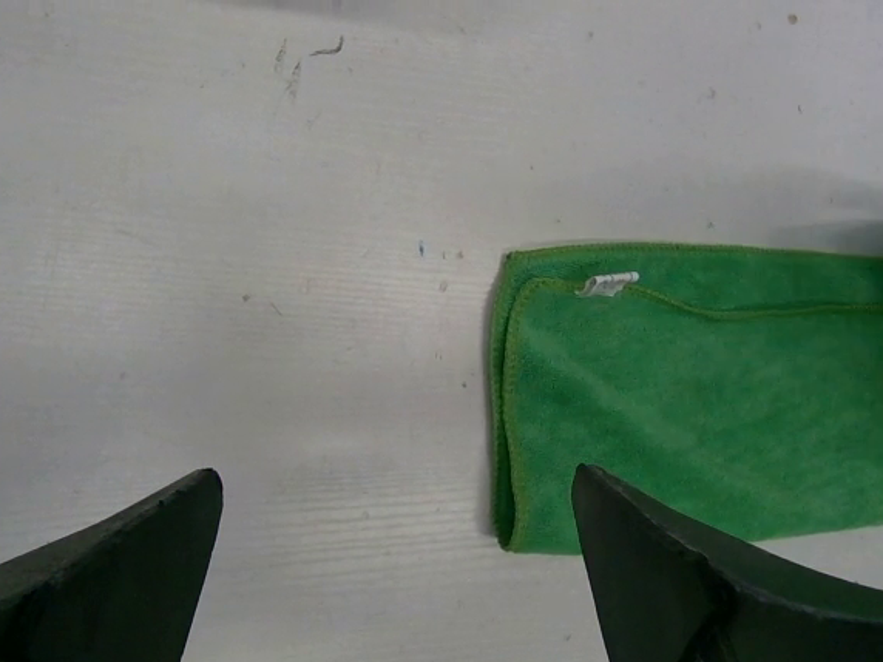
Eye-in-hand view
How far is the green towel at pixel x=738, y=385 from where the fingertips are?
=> 241 millimetres
